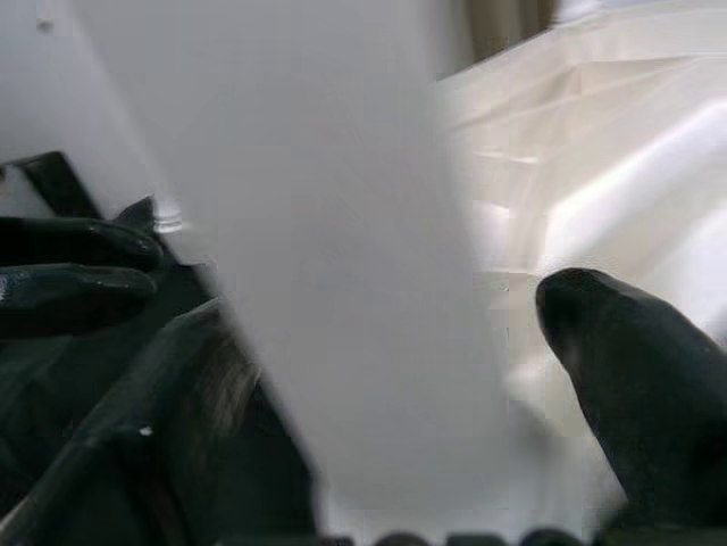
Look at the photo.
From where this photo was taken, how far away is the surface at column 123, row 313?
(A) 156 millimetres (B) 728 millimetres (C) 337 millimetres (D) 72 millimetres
(A) 156 millimetres
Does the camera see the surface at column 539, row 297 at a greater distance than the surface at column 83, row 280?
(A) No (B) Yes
(A) No
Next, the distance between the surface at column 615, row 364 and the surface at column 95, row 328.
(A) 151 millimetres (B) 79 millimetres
(A) 151 millimetres
